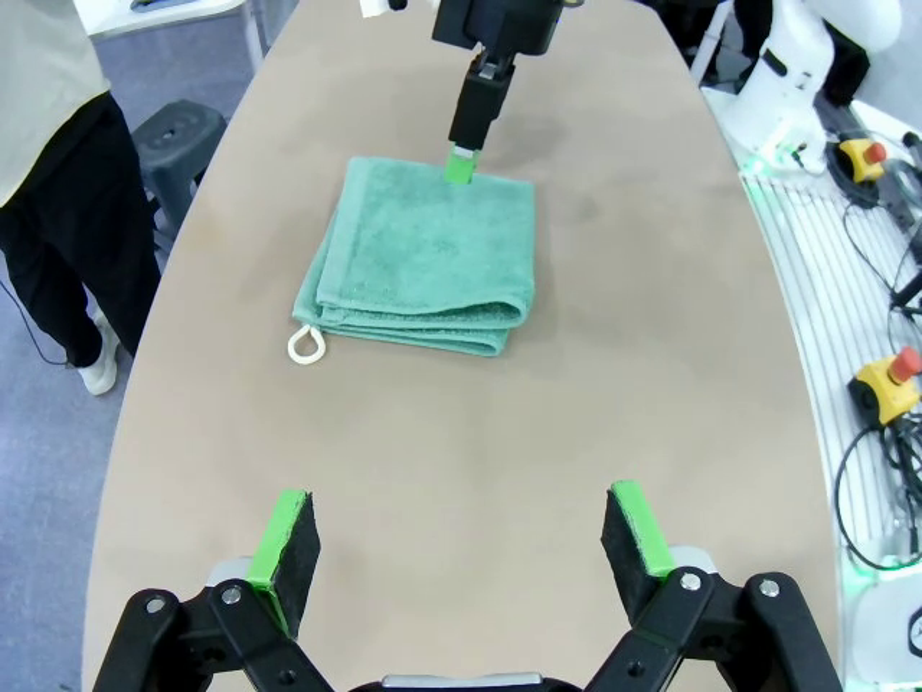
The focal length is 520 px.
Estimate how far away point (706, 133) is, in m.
0.563
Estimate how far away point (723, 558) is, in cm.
33.7
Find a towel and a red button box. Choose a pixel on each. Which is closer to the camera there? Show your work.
Towel: pixel (419, 260), depth ≈ 43.3 cm
Red button box: pixel (882, 387), depth ≈ 50.8 cm
Comparison: 43.3 < 50.8
Closer: towel
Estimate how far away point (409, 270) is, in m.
0.428
